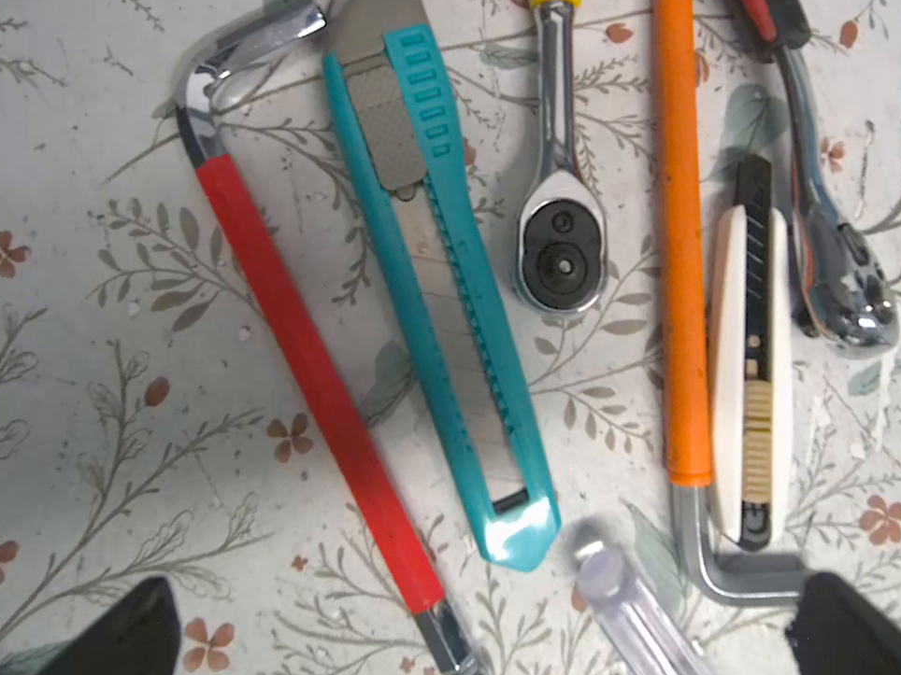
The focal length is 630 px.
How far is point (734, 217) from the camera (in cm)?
18.1
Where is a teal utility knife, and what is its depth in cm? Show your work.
Position in the image: (383, 62)
Opposite edges: (388, 286), (488, 260)
Apparent size = sqrt((488 - 388)^2 + (286 - 260)^2) = 103 px
Real size: about 2.8 cm
Distance from the camera = focal length * real size / apparent size = 630 * 2.8 / 103 = 17.1 cm
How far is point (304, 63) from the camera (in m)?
0.187
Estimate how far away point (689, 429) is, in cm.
17.4
